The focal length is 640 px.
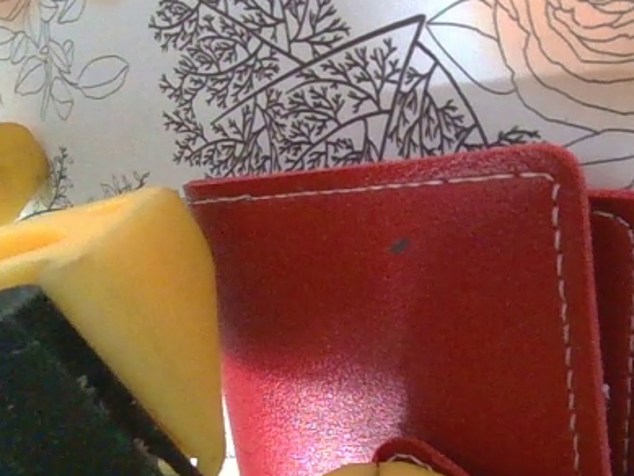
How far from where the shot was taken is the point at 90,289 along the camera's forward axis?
66 millimetres

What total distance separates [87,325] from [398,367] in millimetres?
44

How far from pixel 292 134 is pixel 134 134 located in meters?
0.046

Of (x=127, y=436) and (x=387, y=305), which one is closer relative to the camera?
(x=127, y=436)

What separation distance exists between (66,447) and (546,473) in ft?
0.188

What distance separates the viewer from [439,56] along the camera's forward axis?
0.089 m

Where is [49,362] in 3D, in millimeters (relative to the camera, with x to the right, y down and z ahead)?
(-24, 11, 60)

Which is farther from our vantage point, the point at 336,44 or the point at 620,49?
the point at 336,44

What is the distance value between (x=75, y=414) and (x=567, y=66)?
68 millimetres

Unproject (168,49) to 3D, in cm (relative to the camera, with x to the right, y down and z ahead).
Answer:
(-2.8, -3.6, 12.6)

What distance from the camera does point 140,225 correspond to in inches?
3.21

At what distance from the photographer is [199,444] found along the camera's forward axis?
0.076m

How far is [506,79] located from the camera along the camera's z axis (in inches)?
3.29

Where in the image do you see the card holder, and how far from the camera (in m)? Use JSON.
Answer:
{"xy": [400, 299], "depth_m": 0.086}

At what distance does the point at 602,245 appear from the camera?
0.076m

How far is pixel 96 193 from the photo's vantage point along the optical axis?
157mm

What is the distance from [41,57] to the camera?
15.7cm

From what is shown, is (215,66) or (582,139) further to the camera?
(215,66)
